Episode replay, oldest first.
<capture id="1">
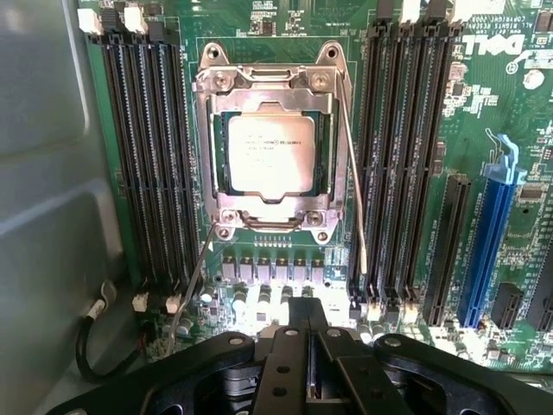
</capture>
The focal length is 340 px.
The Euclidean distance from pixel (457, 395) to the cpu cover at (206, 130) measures 14.8 centimeters.
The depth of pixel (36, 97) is 13.8 centimeters.
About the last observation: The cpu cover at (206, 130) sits 17.2 centimeters from the camera.
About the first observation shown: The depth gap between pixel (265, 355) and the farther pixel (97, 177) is 7.7 centimeters.
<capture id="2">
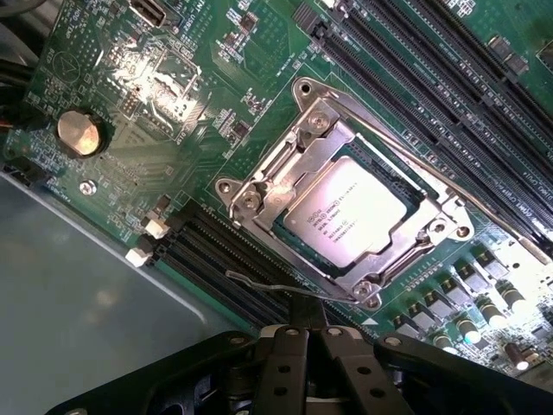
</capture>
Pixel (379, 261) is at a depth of 15.6 centimeters.
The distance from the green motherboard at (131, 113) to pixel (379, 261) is 13.0 centimeters.
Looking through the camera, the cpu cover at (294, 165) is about 14.2 centimeters away.
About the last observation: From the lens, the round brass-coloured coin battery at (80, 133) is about 15.0 centimeters away.
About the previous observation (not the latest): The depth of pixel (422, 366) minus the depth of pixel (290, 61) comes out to -6.8 centimeters.
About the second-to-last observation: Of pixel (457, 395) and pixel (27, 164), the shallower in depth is pixel (457, 395).
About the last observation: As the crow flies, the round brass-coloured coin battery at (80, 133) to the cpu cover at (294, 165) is 9.6 centimeters.
